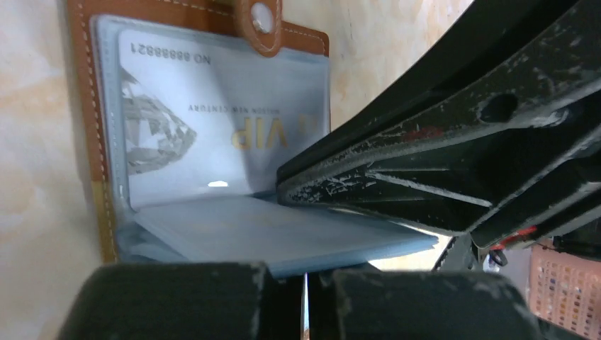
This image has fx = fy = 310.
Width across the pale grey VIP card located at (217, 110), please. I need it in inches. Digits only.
2.3
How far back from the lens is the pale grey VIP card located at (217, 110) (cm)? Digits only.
11.1
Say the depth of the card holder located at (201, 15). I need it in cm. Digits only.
10.5
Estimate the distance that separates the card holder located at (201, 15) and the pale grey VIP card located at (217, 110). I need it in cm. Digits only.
3.2
